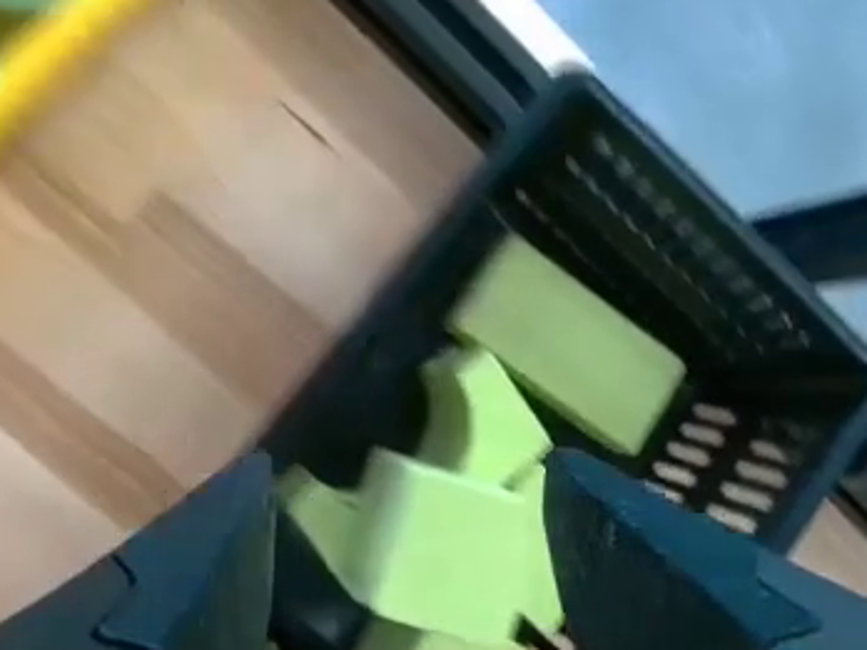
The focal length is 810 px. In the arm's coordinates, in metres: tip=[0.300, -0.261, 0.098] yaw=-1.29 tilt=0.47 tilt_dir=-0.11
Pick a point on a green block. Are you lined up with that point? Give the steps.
Green block: pixel (439, 549)
Where the gripper would land: (303, 447)
Offset right in the picture ≈ 0.018 m
Offset up in the picture ≈ -0.017 m
Picture right, in the arm's axes = (cos(yaw), sin(yaw)) = (cos(-1.29), sin(-1.29)) = (0.277, -0.961)
Picture up, in the arm's axes = (-sin(yaw), cos(yaw)) = (0.961, 0.277)
Move = offset right × picture right + offset up × picture up = 0.018 × (0.277, -0.961) + (-0.017) × (0.961, 0.277) = (-0.011, -0.022) m
Goal = tip + move = (0.300, -0.261) + (-0.011, -0.022) = (0.289, -0.283) m
Distance to move = √((-0.011)² + (-0.022)²) = 0.025 m
Lined up (within 0.02 m)? 0.025 ≥ 0.02, so no
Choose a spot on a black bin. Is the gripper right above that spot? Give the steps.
Black bin: pixel (701, 305)
Where the gripper would land: (303, 447)
Offset right in the picture ≈ 0.100 m
Offset up in the picture ≈ 0.038 m
Picture right, in the arm's axes = (cos(yaw), sin(yaw)) = (cos(-1.29), sin(-1.29)) = (0.277, -0.961)
Picture up, in the arm's axes = (-sin(yaw), cos(yaw)) = (0.961, 0.277)
Move = offset right × picture right + offset up × picture up = 0.100 × (0.277, -0.961) + 0.038 × (0.961, 0.277) = (0.064, -0.086) m
Goal = tip + move = (0.300, -0.261) + (0.064, -0.086) = (0.364, -0.347) m
Distance to move = √(0.064² + (-0.086)²) = 0.107 m
Lined up (within 0.02 m)? 0.107 ≥ 0.02, so no
